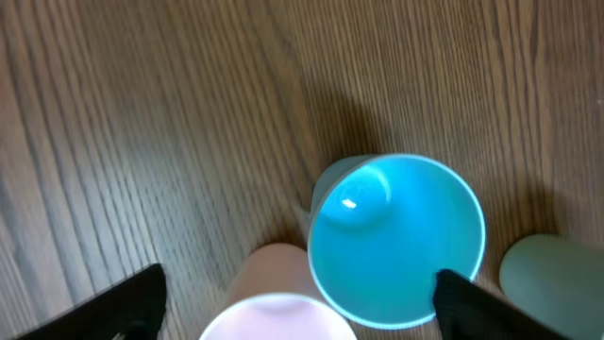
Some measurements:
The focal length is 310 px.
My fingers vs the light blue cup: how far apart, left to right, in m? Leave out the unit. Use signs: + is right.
0.060
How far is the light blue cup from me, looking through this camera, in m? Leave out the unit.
0.193
